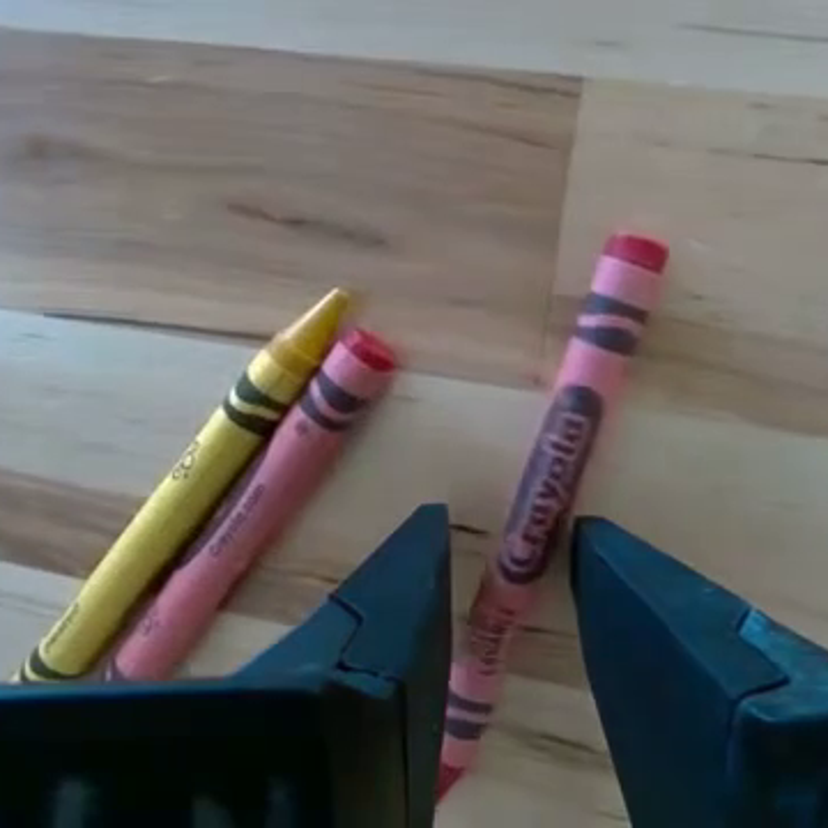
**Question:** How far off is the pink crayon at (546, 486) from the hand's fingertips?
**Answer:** 0.8 cm

